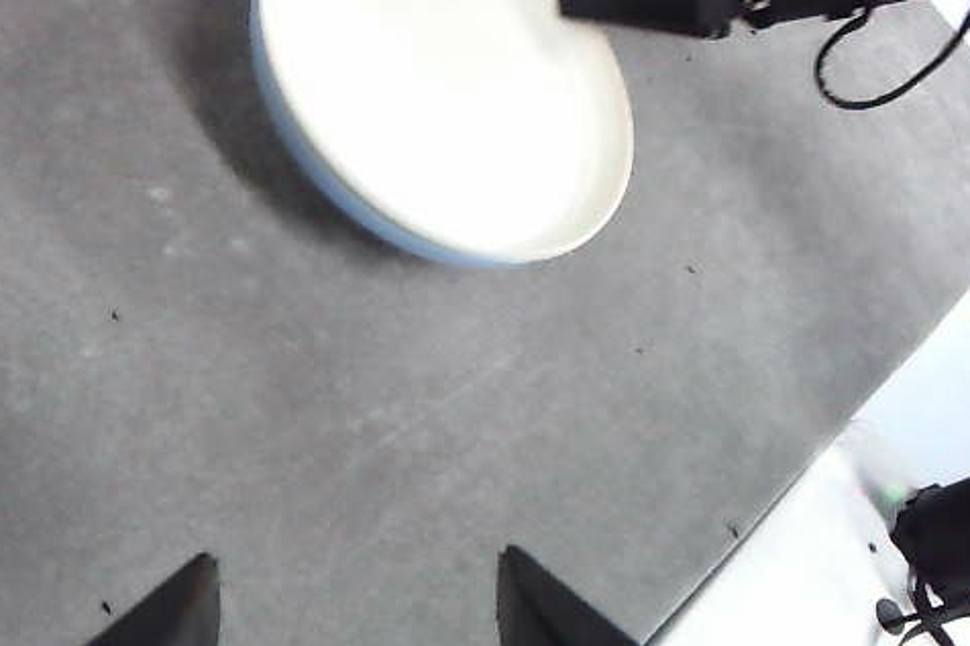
The side offset from the fingertips to the white plate at pixel 441,62 works out to 0.04 metres to the right.
Measured at the fingertips, my distance to the blue plate at pixel 371,223 is 0.32 metres.
In gripper coordinates, the vertical delta from the gripper's pointing axis to the white plate at pixel 441,62 is 0.05 metres up.
In the pointing direction, the distance still to close between the jaws and the white plate at pixel 441,62 is 0.40 metres.
